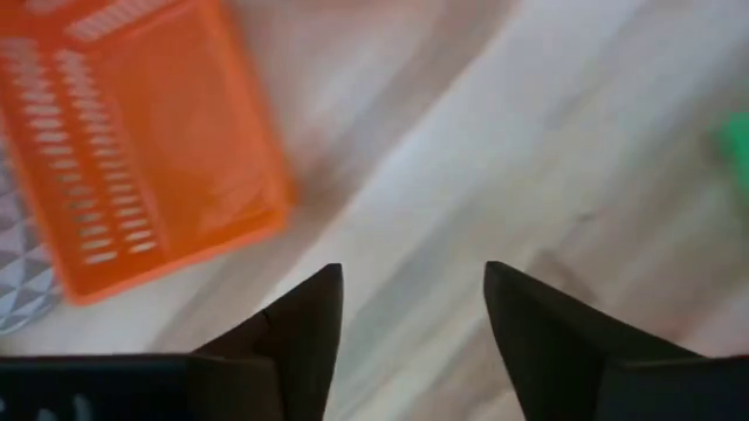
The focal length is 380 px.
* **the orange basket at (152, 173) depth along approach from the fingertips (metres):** 0.118
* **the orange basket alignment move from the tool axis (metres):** 0.142 left / 0.003 up
